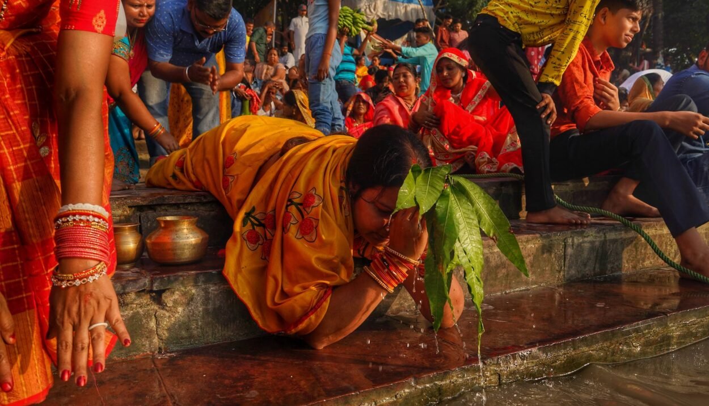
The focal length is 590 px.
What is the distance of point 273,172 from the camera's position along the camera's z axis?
272 centimetres

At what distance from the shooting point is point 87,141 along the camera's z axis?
1370mm

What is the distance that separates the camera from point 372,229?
94.7 inches

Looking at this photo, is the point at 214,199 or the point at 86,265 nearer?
the point at 86,265

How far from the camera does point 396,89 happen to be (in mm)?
6430

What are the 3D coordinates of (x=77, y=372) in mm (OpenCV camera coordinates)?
(-573, 351, 1211)

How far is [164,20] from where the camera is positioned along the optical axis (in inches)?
165

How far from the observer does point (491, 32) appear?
396 centimetres

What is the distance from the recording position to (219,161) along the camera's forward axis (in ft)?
10.3

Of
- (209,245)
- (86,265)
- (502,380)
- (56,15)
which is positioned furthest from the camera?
(209,245)

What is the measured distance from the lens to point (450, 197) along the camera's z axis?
2.09 metres

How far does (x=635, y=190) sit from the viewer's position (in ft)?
15.6

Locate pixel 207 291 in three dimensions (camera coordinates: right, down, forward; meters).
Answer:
(-0.65, 0.39, 2.58)

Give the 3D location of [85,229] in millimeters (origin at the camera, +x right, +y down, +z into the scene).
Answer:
(-604, 60, 1313)

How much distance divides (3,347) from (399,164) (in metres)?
1.43

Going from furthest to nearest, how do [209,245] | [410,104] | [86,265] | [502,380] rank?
[410,104] > [209,245] > [502,380] > [86,265]

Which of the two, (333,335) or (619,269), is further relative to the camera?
(619,269)

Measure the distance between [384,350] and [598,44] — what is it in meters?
3.19

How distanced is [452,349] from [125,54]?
2.24 meters

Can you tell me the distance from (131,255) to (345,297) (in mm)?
1016

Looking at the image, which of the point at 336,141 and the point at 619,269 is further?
the point at 619,269

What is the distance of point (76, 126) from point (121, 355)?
4.40 feet

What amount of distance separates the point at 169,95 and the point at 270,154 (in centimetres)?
250
